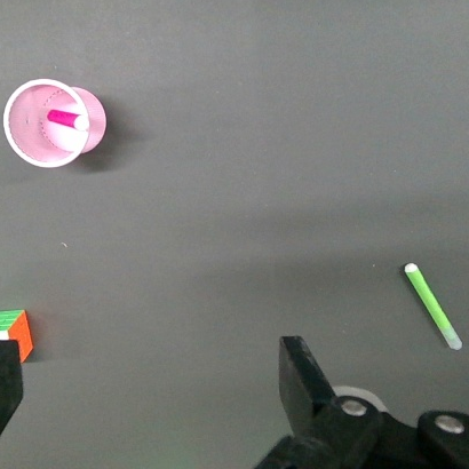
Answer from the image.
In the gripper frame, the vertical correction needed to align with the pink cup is 12.4 cm up.
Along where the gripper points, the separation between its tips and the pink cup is 36.3 cm.
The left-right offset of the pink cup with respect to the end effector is 13.7 cm left.
